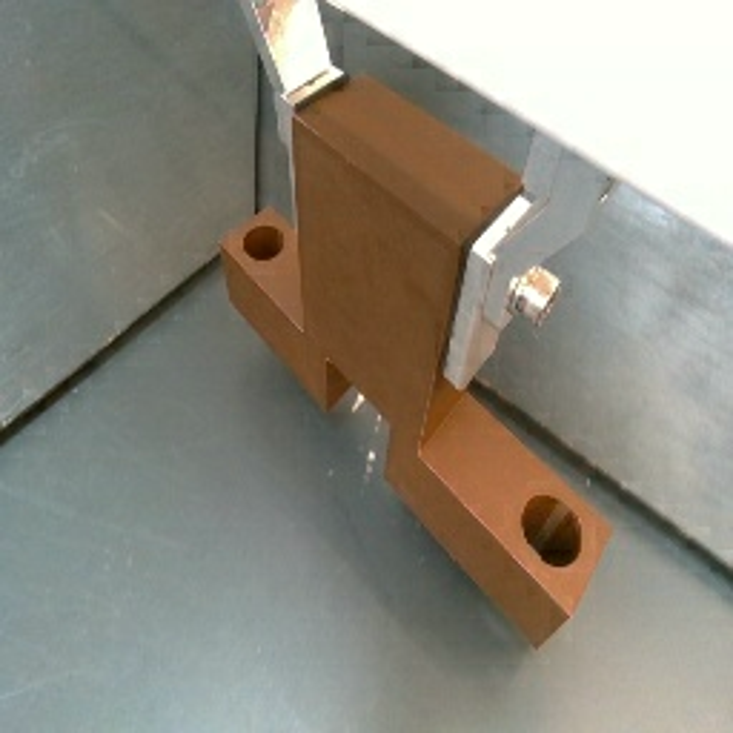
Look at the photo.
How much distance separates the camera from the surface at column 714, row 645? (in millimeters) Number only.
170
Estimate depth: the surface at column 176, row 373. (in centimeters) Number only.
23.6
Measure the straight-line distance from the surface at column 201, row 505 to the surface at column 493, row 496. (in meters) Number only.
0.125
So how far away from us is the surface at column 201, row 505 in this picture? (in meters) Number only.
0.199
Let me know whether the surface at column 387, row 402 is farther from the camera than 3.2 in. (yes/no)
Yes.
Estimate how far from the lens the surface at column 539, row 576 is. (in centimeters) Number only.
14.9
